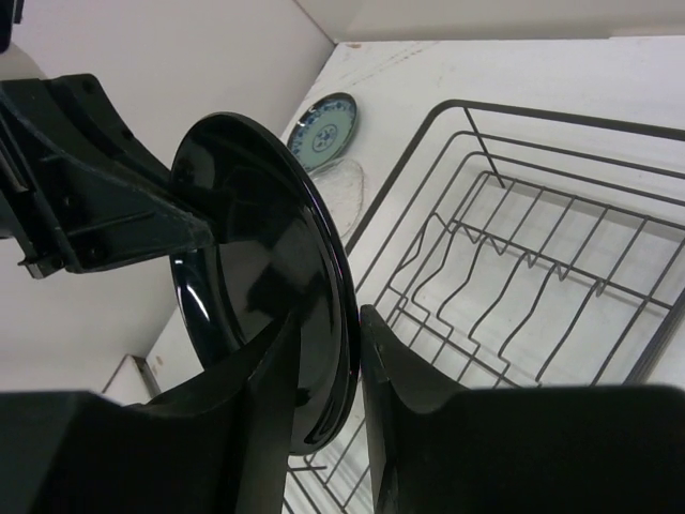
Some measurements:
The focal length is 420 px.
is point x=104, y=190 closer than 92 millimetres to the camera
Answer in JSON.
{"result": false}

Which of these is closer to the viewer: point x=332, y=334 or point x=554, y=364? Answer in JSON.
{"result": "point x=332, y=334"}

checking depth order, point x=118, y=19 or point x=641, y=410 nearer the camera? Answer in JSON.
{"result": "point x=641, y=410"}

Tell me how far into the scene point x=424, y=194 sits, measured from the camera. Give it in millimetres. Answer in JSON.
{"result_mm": 513}

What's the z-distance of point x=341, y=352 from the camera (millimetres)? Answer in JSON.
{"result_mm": 147}

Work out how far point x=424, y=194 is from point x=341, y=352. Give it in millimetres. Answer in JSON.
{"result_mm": 395}

